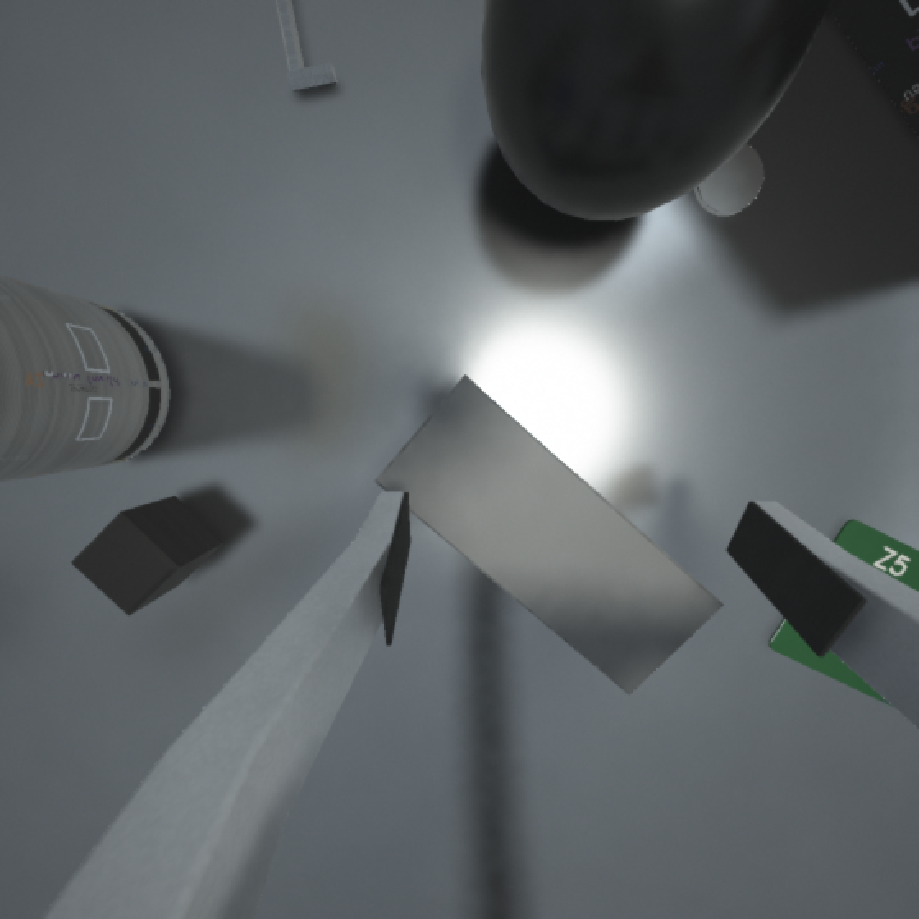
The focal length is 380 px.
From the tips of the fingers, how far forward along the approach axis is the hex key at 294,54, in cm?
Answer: 7.1 centimeters
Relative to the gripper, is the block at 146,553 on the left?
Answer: yes
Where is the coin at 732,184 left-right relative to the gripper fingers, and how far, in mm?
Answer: right by 52 millimeters
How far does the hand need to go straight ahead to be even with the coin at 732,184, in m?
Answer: 0.061 meters
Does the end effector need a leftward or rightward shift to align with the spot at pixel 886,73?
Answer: right
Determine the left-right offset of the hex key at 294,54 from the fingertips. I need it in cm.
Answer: left by 8.0 centimeters
